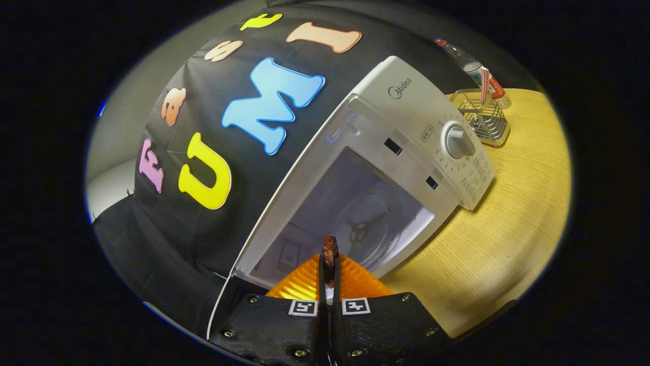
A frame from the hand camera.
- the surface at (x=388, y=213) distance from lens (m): 0.29
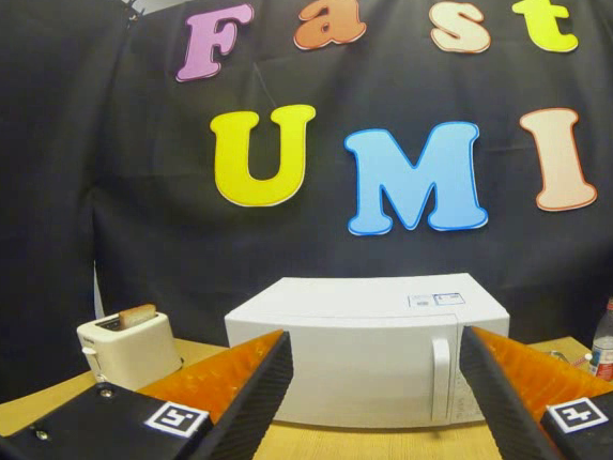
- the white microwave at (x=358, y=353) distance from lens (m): 0.45
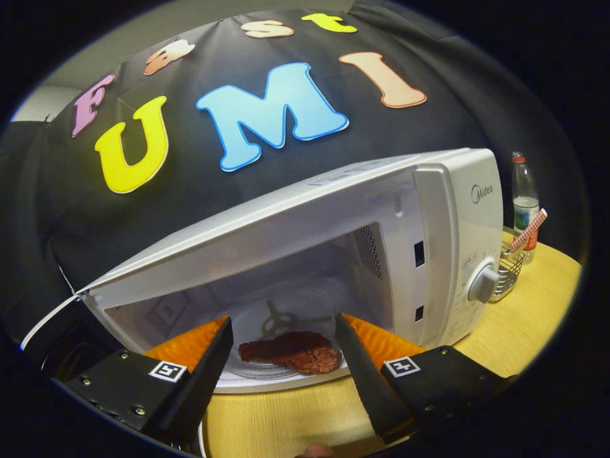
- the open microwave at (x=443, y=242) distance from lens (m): 0.12
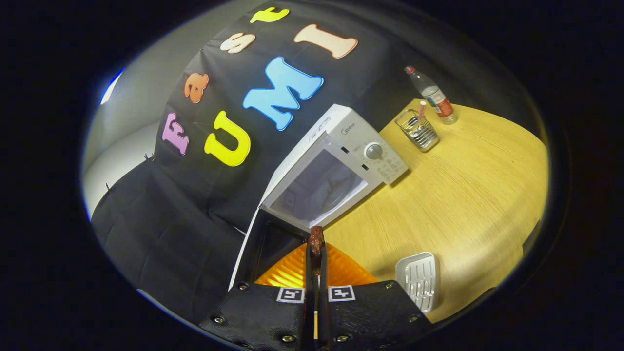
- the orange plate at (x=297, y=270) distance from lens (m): 0.09
